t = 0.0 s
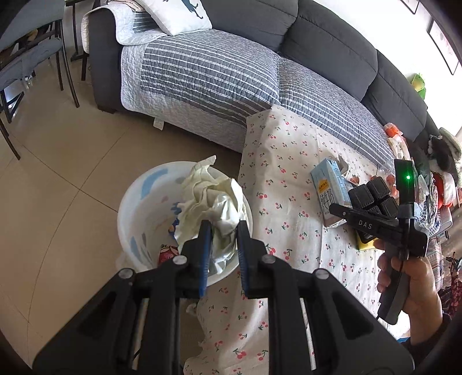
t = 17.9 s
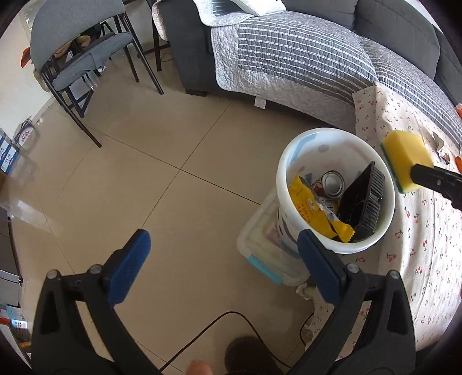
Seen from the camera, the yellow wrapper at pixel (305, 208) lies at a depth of 9.4in.
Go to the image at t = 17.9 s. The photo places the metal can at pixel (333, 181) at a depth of 11.5in.
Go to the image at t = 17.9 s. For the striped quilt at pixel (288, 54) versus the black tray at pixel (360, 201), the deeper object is the striped quilt.
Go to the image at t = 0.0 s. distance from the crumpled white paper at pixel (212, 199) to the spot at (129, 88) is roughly 24.3in
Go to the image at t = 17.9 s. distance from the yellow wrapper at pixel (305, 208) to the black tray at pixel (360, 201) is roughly 3.3in
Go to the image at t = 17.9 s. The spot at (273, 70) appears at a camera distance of 18.5in.
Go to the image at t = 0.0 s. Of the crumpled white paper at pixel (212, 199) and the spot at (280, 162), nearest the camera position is the crumpled white paper at pixel (212, 199).
